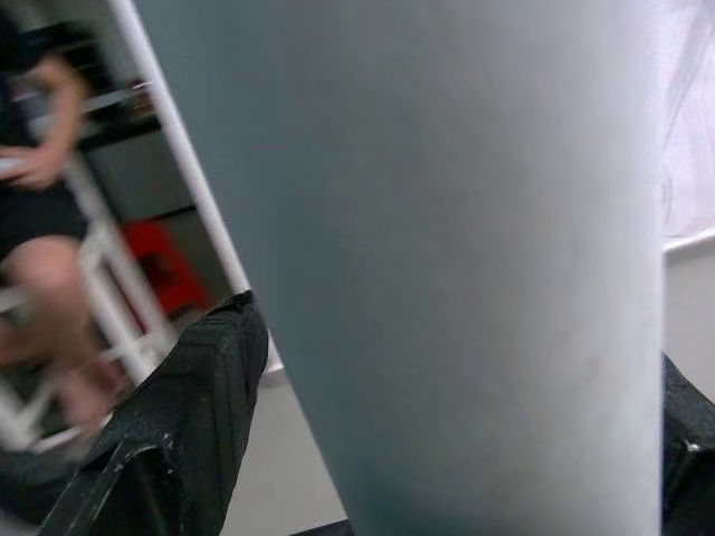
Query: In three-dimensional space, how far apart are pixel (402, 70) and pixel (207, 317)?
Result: 2.6 inches
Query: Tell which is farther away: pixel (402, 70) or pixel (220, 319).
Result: Pixel (220, 319)
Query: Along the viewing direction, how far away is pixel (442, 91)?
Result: 1.7 inches
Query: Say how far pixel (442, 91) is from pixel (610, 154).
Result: 0.8 inches
